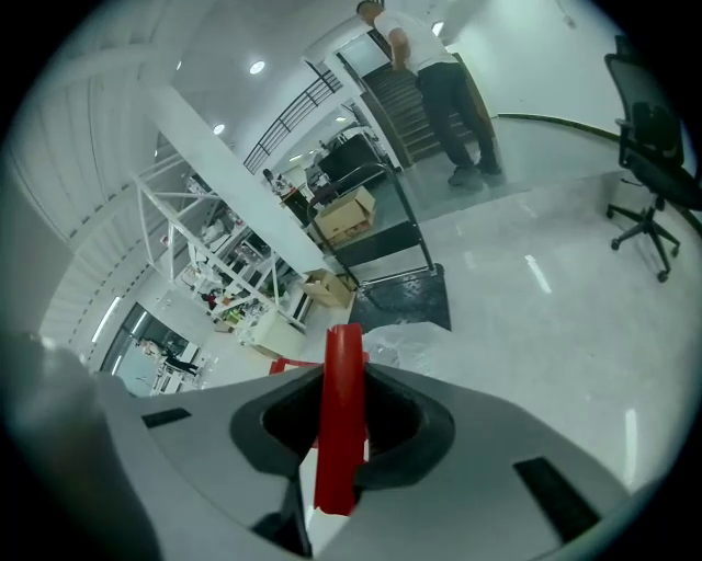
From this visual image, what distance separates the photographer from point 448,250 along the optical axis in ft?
3.699

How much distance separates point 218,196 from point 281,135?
6.626m

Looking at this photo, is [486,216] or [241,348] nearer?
[486,216]

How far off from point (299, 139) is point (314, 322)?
23.829 feet

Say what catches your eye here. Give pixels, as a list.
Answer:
- red handle (341, 418)
- jug (400, 345)

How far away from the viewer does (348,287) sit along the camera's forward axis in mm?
1474

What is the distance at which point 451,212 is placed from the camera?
3.161 ft

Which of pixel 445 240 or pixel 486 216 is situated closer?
pixel 486 216

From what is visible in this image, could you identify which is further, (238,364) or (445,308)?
(238,364)

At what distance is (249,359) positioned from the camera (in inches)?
73.81

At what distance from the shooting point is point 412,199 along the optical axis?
139.6cm

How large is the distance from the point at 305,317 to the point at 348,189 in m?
1.998

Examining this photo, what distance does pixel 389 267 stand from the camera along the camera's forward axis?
140.3 cm

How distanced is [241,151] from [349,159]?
732.1cm

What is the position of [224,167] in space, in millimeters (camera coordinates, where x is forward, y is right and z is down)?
(966, -974, -931)

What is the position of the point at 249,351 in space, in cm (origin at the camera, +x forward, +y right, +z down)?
(201.4, -135.6, 92.2)

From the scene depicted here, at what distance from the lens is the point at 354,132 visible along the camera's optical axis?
2.085 meters

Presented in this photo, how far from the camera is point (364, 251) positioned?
0.914m
